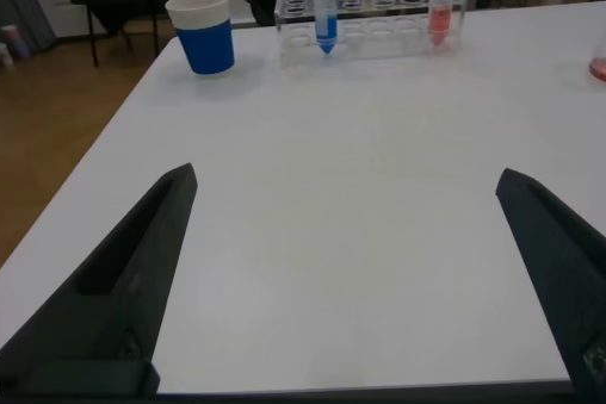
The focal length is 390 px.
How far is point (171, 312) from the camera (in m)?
0.256
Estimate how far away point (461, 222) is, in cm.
29.5
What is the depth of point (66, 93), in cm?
217.5
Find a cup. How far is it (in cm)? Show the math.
Position in the image: (198, 10)
Edges: (178, 35), (230, 30)
Size in the image = sqrt((230 - 178)^2 + (35 - 30)^2) = 52 px
Real size ≈ 6.4 cm
Distance from the camera = focal length * real size / size in the image = 390 * 6.4 / 52 = 48.0 cm
